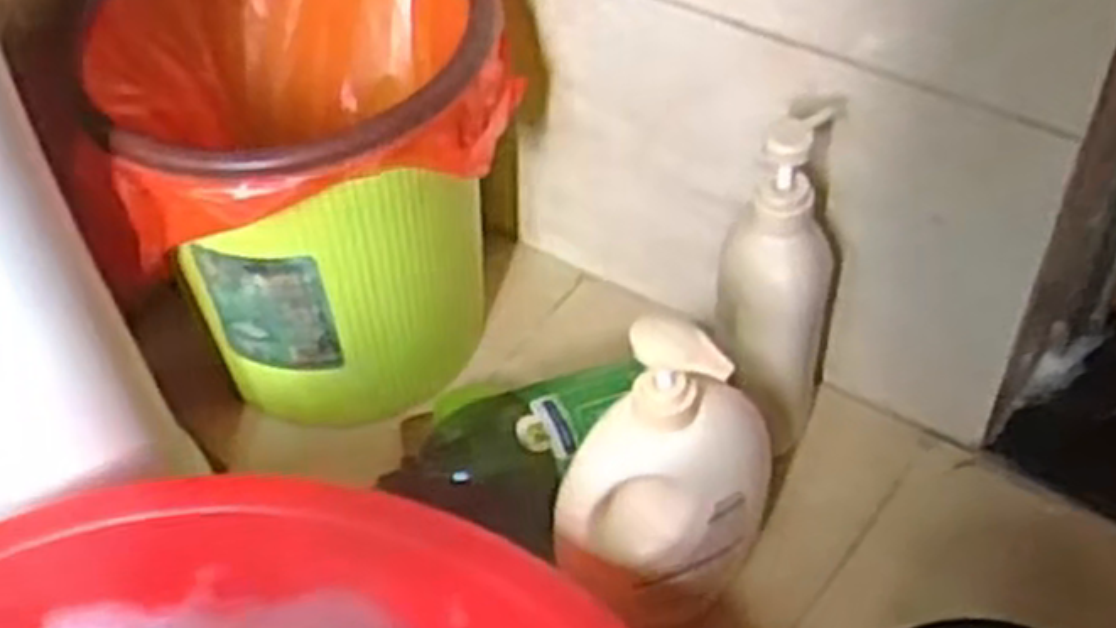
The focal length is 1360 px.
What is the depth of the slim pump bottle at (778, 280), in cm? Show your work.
Edge pixels: (801, 101), (775, 459)
Physical size: about 23.1 cm
Size in pixels = sqrt((801 - 775)^2 + (459 - 101)^2) = 359 px
Distance from the camera = focal length * physical size / size in pixels = 1360 * 23.1 / 359 = 87.5 cm
